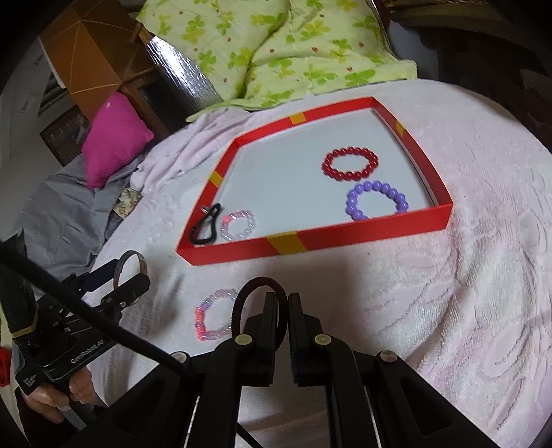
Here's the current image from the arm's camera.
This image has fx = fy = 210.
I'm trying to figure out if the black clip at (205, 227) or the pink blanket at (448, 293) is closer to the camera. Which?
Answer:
the pink blanket
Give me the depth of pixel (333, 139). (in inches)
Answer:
around 10.4 in
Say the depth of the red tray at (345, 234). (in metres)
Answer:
around 0.156 m
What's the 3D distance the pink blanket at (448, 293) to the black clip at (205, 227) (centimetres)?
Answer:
around 26.5 cm
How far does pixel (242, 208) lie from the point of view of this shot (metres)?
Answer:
around 0.253 m
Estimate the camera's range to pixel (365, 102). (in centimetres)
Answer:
around 27.4 cm
